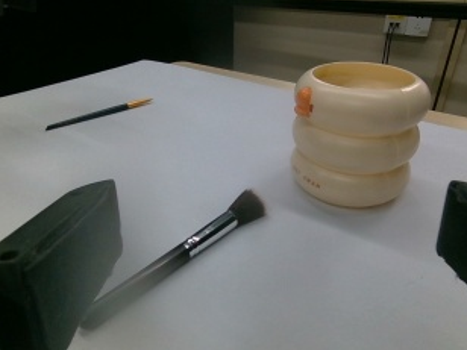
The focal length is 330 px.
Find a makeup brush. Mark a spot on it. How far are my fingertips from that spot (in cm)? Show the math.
Where the fingertips would meet: pixel (274, 188), depth ≈ 11.2 cm
Makeup brush: pixel (244, 211), depth ≈ 25.6 cm
Ahead = object depth − fingertip depth = 25.6 − 11.2 = 14.4 cm
Right of the fingertips ≈ -1.1 cm
Down from the fingertips ≈ 2.6 cm
Distance = √(ahead² + right² + down²) = √(14.4² + (-1.1)² + 2.6²) = 14.7 cm
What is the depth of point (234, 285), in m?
0.208
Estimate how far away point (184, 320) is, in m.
0.188
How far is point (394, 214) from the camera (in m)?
0.265
